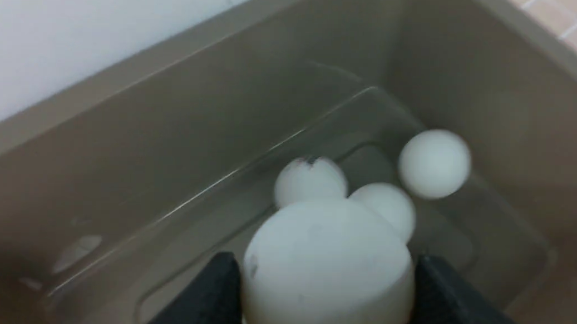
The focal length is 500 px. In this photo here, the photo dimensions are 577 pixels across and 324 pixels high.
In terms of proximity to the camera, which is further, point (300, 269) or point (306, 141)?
point (306, 141)

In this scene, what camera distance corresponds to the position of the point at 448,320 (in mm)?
90

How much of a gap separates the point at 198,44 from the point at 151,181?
7.7 centimetres

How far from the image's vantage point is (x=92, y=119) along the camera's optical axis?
21.9cm

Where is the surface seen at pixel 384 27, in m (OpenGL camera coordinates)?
(0.059, 0.083, -0.309)

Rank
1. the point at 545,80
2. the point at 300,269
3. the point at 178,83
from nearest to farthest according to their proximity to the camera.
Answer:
the point at 300,269 < the point at 178,83 < the point at 545,80

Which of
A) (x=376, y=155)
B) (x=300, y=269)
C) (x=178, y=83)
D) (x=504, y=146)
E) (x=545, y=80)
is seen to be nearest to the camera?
(x=300, y=269)

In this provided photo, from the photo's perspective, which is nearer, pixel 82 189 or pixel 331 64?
pixel 82 189

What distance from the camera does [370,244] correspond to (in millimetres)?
105

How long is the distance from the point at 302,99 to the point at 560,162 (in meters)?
0.15

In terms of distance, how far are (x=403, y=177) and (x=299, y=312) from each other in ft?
0.69

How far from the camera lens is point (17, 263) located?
9.46 inches

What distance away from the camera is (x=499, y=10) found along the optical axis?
273mm

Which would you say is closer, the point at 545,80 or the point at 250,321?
the point at 250,321

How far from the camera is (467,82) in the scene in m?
0.30

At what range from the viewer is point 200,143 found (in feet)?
0.89

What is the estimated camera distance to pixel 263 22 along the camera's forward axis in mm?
249

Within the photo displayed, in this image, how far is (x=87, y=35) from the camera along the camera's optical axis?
221mm

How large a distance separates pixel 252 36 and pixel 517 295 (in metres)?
0.20

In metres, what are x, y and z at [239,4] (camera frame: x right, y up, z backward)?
(-0.025, 0.080, -0.257)

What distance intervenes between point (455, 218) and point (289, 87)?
129 mm

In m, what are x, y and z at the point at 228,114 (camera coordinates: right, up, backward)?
(-0.032, 0.025, -0.270)
